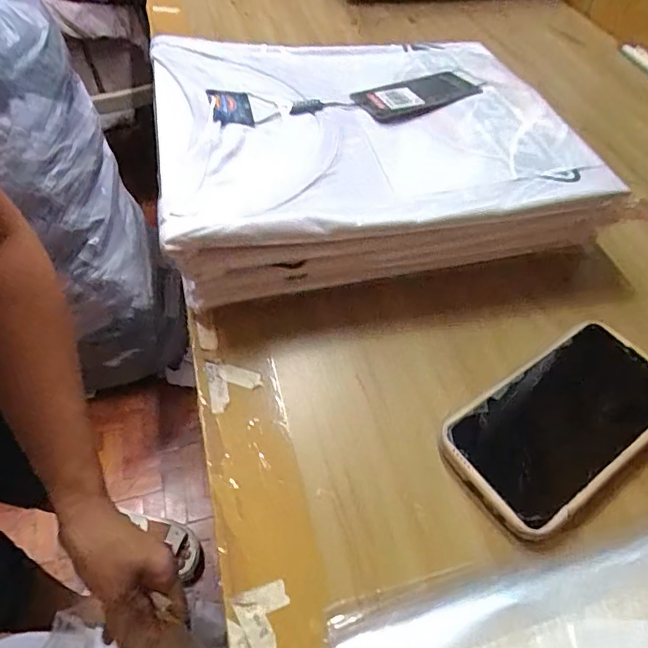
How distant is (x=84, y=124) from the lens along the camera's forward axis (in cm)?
94.1

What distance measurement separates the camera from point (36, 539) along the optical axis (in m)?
1.004

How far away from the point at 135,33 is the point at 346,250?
4.255 feet

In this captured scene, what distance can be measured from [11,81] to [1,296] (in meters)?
0.605

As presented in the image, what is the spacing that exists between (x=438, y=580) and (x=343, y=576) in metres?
0.049

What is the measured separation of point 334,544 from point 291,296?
167 mm

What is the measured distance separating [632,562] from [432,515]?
10.5cm

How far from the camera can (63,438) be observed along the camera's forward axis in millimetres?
327

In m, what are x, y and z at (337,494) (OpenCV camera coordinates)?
(0.008, 0.096, 0.284)

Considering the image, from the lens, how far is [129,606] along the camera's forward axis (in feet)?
1.107

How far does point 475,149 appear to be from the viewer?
381 millimetres

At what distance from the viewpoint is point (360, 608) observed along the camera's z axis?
0.810ft

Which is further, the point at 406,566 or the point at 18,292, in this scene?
the point at 18,292

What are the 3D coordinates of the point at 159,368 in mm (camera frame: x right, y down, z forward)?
(-419, 114, 1278)

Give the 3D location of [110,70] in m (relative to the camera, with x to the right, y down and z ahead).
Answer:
(-0.609, -0.721, 1.428)

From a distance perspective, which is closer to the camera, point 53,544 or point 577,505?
point 577,505

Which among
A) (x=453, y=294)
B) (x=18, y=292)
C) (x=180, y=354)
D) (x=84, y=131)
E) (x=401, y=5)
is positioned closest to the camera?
(x=18, y=292)

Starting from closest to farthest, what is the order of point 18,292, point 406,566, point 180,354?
point 406,566 → point 18,292 → point 180,354

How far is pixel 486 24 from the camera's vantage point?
0.654 meters

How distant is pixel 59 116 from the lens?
859 mm

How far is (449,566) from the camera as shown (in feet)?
0.858

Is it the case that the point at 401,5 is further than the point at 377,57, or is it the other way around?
the point at 401,5

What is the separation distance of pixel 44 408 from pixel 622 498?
35.8cm
